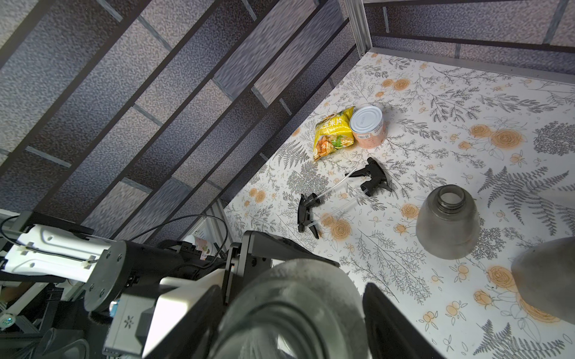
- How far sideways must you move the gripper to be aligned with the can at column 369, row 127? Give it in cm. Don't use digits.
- Right seventeen centimetres
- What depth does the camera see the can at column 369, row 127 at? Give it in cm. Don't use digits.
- Forty-six centimetres
